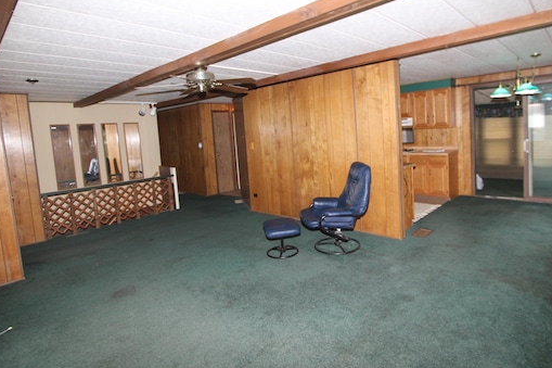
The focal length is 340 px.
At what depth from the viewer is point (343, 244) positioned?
14.3 ft

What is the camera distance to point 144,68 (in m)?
4.33

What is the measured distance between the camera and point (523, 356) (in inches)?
79.4

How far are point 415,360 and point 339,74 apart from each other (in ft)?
12.3

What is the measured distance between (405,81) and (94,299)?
259 inches

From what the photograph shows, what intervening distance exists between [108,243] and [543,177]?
7.67m

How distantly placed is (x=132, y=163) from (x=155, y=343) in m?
6.51

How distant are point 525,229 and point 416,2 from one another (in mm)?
3576

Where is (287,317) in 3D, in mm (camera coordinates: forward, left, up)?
(2726, -104, -1074)

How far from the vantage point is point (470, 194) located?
6676mm

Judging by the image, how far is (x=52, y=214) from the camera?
595 cm

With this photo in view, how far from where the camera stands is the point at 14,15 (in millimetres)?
2471

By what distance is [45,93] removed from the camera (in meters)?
5.88

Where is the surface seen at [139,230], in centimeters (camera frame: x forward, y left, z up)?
(591, 229, -79)

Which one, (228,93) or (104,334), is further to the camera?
(228,93)

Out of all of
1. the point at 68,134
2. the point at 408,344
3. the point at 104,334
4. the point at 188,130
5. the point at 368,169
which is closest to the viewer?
the point at 408,344

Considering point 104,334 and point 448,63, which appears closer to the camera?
point 104,334

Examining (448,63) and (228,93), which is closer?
(448,63)

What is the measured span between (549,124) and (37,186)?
29.3ft

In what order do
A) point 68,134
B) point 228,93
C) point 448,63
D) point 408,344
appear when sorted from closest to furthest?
point 408,344
point 448,63
point 228,93
point 68,134

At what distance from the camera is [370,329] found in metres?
2.47

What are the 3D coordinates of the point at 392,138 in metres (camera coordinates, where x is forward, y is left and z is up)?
(4.27, -1.50, 0.59)

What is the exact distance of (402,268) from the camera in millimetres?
3458
